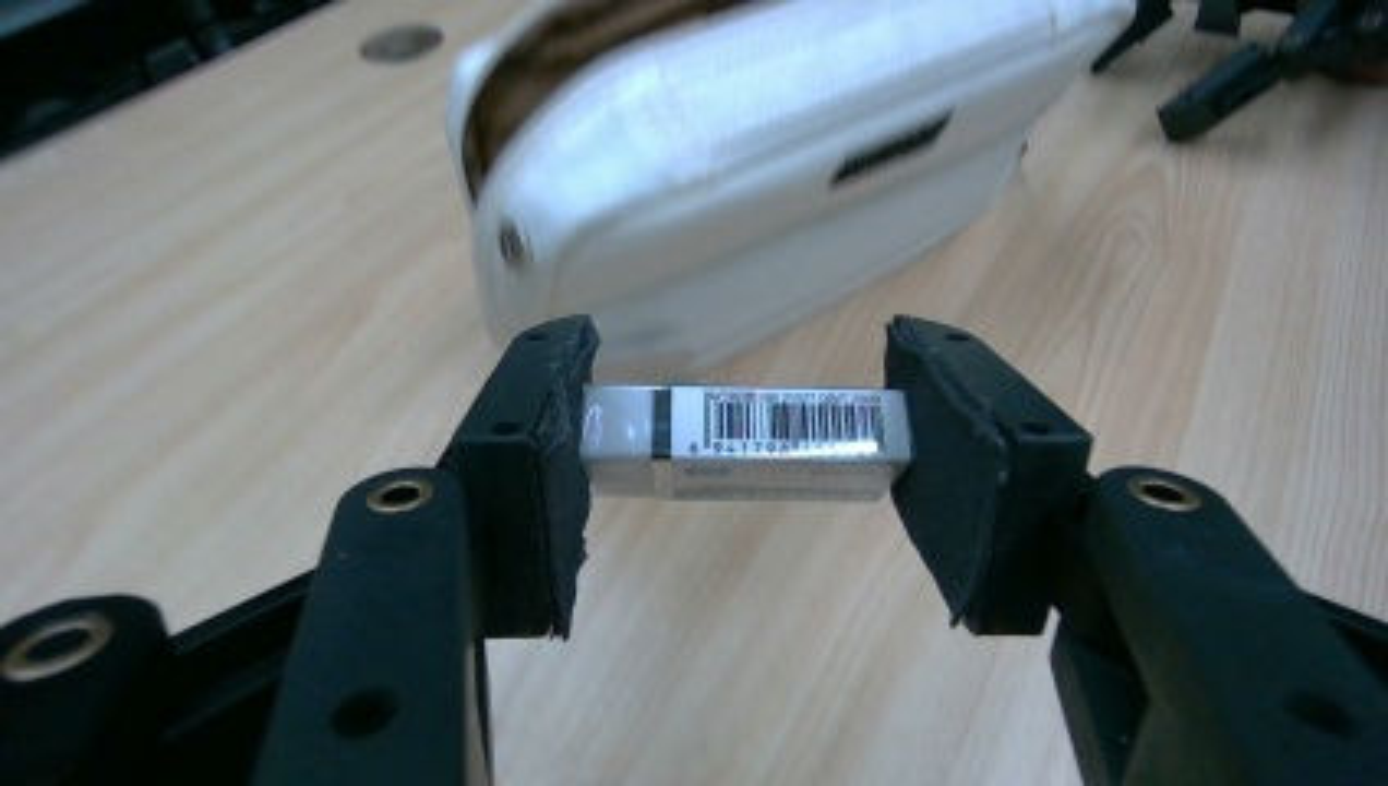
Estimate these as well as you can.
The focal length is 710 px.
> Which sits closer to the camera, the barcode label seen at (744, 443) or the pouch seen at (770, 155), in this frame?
Going with the barcode label.
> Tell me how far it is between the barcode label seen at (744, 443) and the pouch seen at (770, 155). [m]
Around 0.096 m.
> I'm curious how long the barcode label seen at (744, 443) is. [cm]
Roughly 2.5 cm at its longest.
